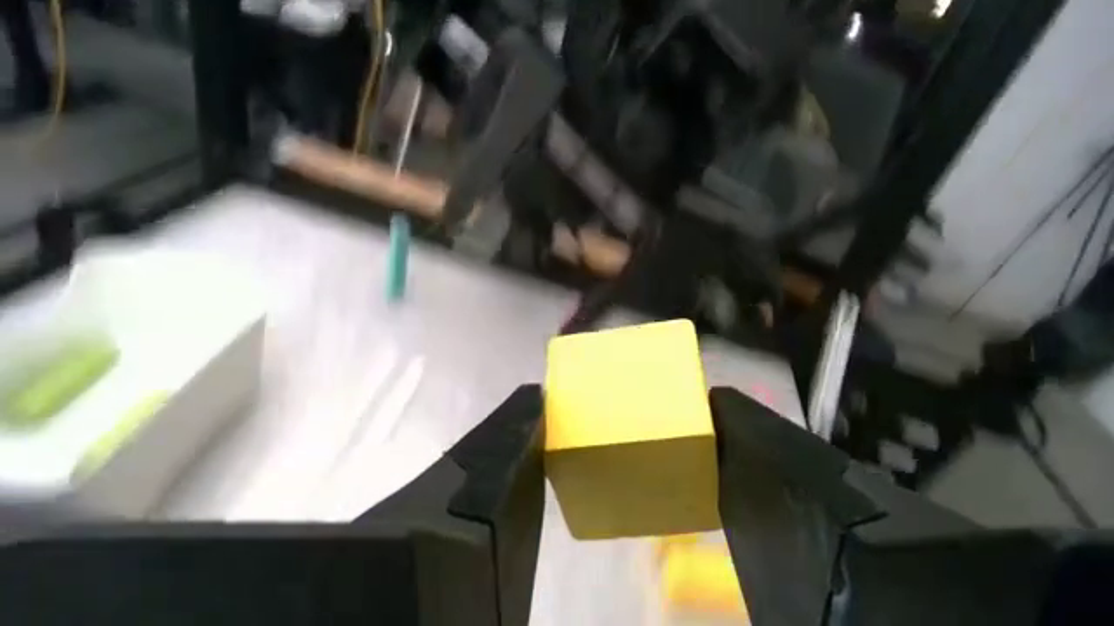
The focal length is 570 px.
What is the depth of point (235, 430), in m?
0.42
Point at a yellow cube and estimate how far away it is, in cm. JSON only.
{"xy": [630, 423], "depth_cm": 9.8}
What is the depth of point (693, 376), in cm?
10.3
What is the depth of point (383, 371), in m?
0.51
